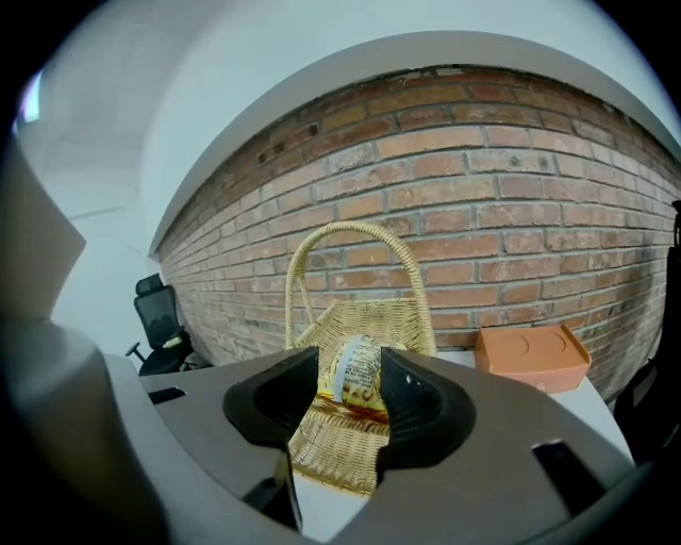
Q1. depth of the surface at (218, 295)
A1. Around 72.3 cm.

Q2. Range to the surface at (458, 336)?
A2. 34.5 cm or so.

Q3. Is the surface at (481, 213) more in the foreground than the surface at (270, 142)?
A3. Yes.

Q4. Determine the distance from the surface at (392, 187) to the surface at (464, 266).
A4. It comes to 23.2 cm.

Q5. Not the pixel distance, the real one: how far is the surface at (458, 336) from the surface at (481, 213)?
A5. 29.7 cm or so.

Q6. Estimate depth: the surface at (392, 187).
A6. It's 31.8 cm away.

